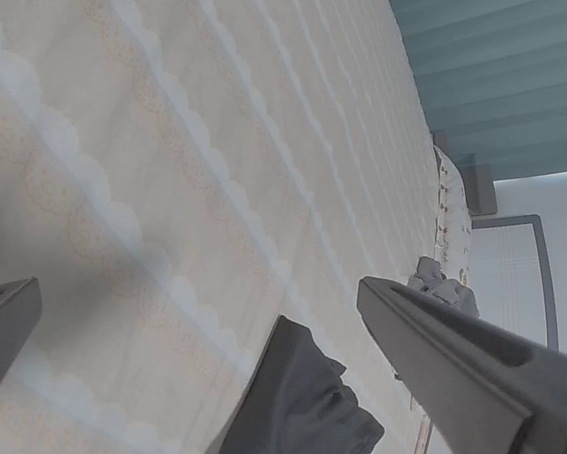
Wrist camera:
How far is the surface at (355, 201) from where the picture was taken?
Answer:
46.2 centimetres, roughly.
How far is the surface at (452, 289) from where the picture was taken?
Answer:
74.6 centimetres, roughly.
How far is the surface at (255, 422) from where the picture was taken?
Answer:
25.1 centimetres, roughly.
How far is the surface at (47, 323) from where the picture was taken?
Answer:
12.6 centimetres, roughly.
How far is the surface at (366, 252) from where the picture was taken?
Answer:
50.5 centimetres, roughly.
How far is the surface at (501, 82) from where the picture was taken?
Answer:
144.7 centimetres, roughly.
